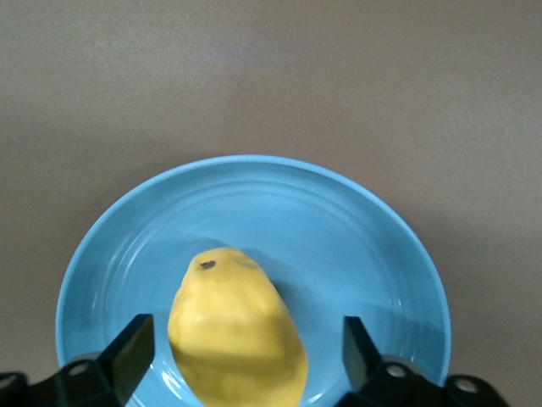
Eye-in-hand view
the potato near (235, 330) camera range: 128 millimetres
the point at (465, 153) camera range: 166 millimetres
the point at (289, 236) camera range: 168 millimetres
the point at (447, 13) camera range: 157 millimetres
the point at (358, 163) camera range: 169 millimetres
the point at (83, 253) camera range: 159 millimetres
